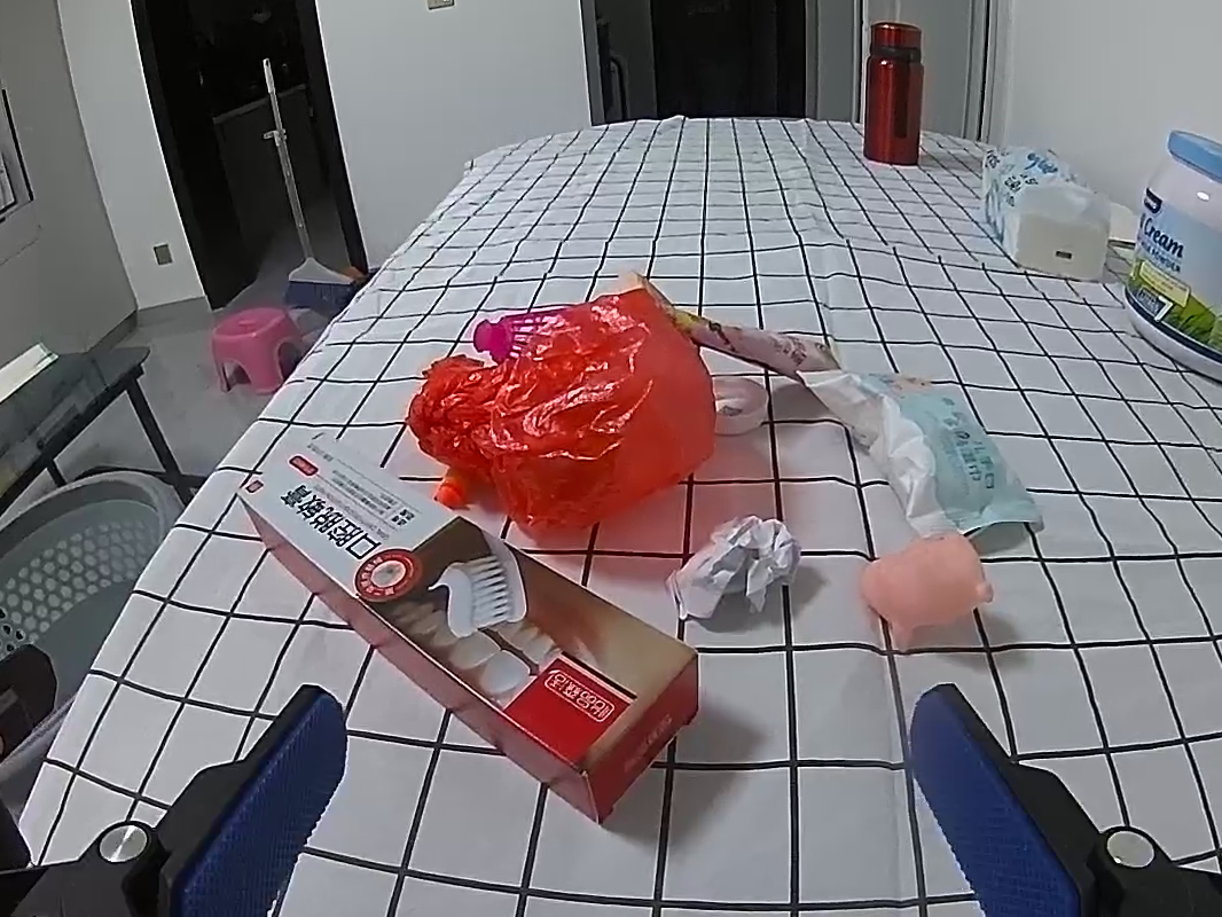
Input: If someone who confuses left with right were asked to point at the object on the left here, which would they point at, the tissue pack or the crumpled paper ball?
Output: The tissue pack.
Input: So that the arms' paths don't cross, which object should the left-hand arm in the image handle, the red bottle at (891, 91) or the pink shuttlecock?
Output: The pink shuttlecock.
Input: With y pointing up, when moving the mouse from the empty wrapper to the red bottle at (891, 91), is the vertical offset positive or negative?
Output: Positive.
Input: If the pink pig toy slides right in the image, does the sideways gap between it and the crumpled paper ball get smaller?
Output: No.
Input: Which way should the empty wrapper slide to get farther from the centre of the photo, left or right?
Output: Right.
Input: If someone denied that the empty wrapper is nearer the camera than the red bottle at (891, 91), would they be wrong or right?
Output: Wrong.
